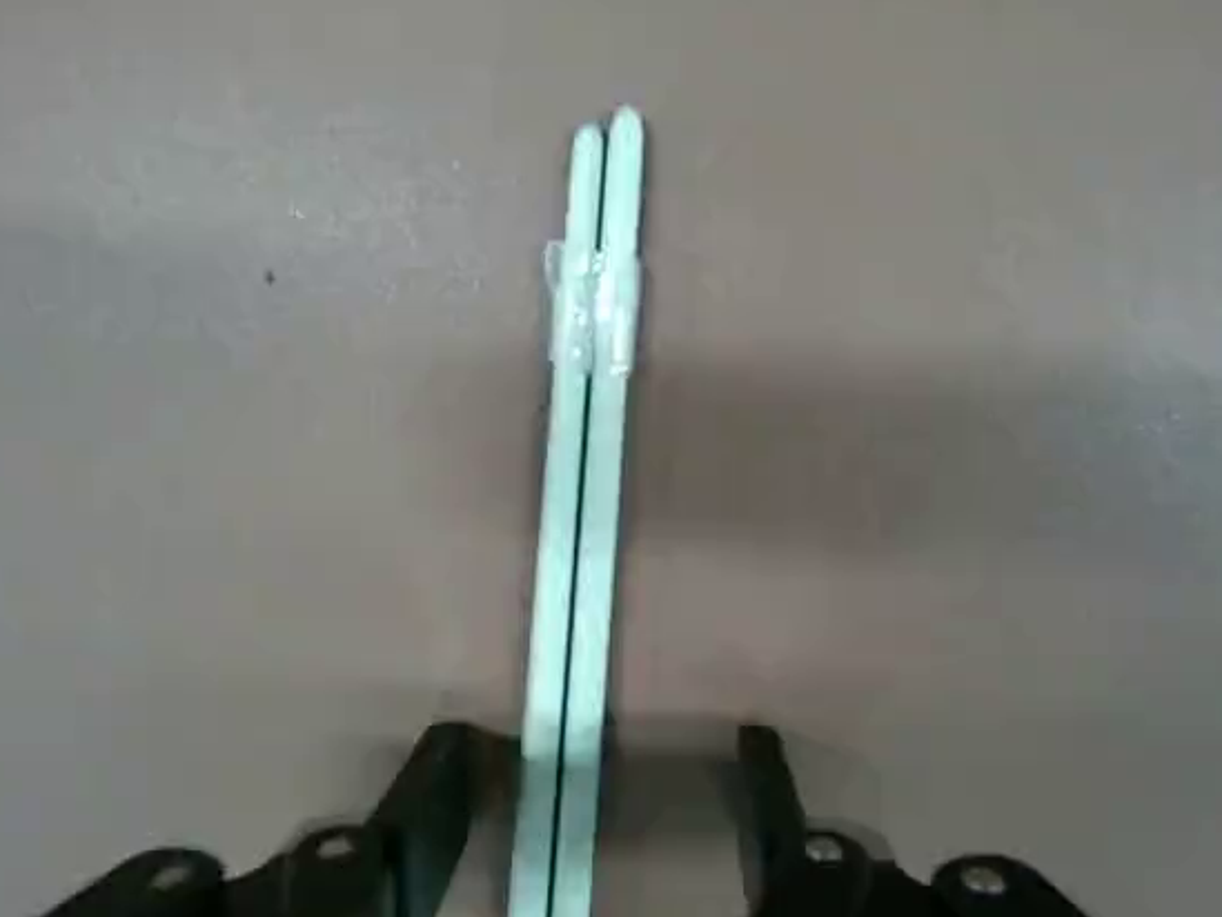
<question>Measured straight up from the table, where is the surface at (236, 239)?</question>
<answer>0.000 metres</answer>
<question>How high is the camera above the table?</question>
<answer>0.144 metres</answer>
